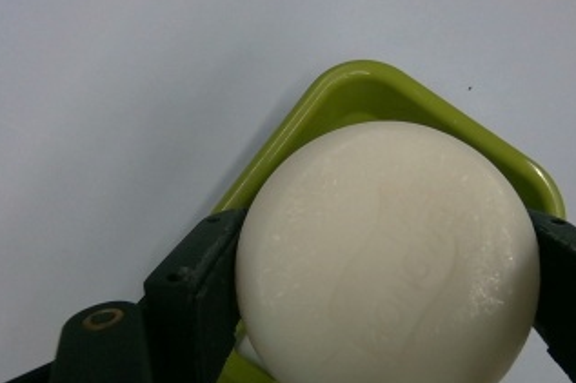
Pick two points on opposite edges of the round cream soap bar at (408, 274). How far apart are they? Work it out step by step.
True span ≈ 6.0 cm
Edges: (237, 274), (538, 274)
Span in the image = 538 − 237 = 301 px
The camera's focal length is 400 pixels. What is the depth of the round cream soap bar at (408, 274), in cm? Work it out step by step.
Distance = focal length × true span / span in the image = 400 × 6.0 / 301 = 8.0 cm
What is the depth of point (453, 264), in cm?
7.5
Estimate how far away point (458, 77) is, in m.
0.17
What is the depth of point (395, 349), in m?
0.07
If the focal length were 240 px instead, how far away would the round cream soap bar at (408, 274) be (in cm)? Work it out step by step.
Distance = focal length × true span / span in the image = 240 × 6.0 / 301 = 4.8 cm
